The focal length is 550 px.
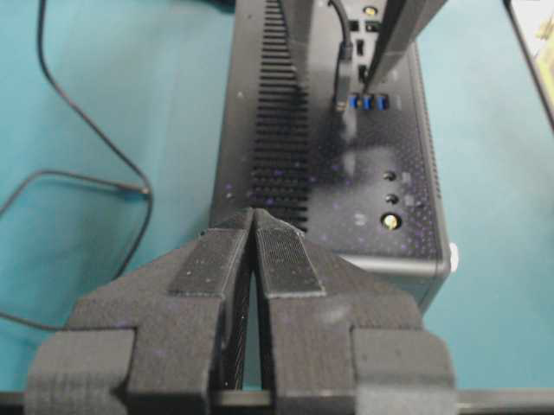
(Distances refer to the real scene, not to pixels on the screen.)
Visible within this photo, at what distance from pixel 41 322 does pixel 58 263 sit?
0.05 meters

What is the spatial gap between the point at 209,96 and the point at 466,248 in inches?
11.79

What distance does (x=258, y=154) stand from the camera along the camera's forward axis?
30.5cm

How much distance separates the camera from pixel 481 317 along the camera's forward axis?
46.3cm

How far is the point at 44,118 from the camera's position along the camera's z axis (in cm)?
56.2

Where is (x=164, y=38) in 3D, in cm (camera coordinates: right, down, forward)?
(-11.8, -19.1, 63.1)

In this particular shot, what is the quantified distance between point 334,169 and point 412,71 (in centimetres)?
9.2

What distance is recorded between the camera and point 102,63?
1.990 feet

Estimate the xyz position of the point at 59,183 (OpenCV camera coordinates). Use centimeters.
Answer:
(-19.6, -2.0, 52.0)

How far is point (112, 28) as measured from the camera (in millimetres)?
639

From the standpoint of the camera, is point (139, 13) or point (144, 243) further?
point (139, 13)

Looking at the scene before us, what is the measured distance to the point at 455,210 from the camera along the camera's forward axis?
52.1 centimetres

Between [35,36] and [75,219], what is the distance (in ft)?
0.85

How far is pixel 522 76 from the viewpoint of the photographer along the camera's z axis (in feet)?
2.04

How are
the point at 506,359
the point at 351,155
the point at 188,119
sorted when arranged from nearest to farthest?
the point at 351,155
the point at 506,359
the point at 188,119

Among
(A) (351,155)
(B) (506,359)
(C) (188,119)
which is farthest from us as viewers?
(C) (188,119)

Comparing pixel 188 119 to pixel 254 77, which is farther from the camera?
pixel 188 119

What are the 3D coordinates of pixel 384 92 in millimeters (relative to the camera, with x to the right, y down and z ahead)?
(71, -68, 331)

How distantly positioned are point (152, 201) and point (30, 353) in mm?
165

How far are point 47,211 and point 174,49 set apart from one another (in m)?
0.24

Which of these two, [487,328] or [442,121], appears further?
[442,121]

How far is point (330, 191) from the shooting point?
0.957ft

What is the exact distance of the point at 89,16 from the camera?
64.9 cm
